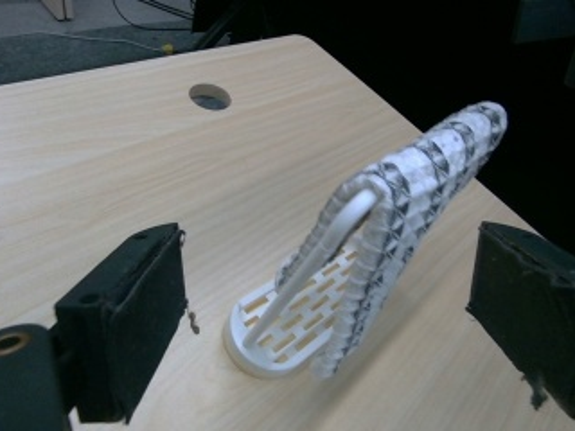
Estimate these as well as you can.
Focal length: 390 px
Prompt: If I'm looking through this camera, how far away is the towel at 421,180 (mm)?
Response: Its depth is about 164 mm.

Prompt: Please compare the point at 311,121 and the point at 326,219 and say which is nearer to the camera.
Response: Going with the point at 326,219.

Prompt: How far apart, point to point, are the towel at 421,180 and the point at 78,60 (mm)?
Response: The distance is about 1521 mm.

